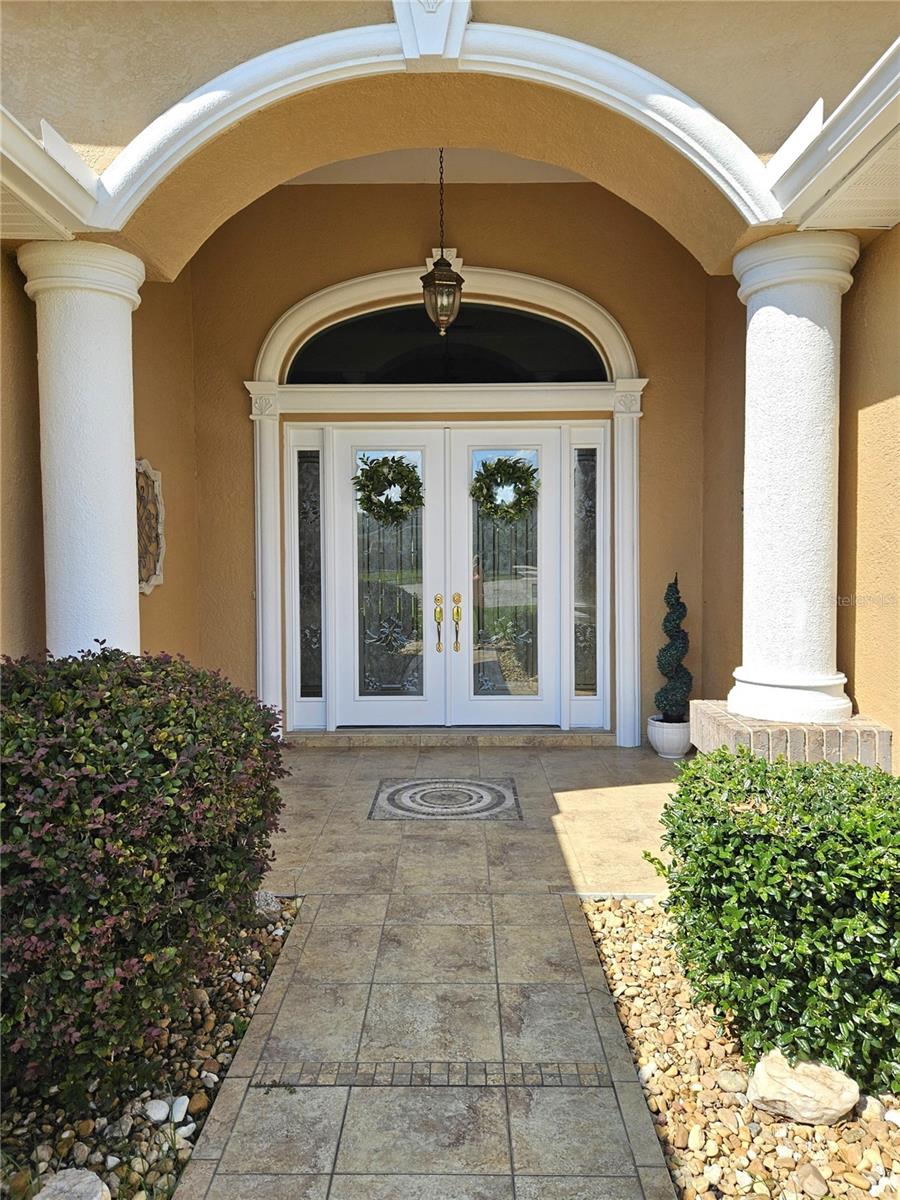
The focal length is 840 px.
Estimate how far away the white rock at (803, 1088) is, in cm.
244.7
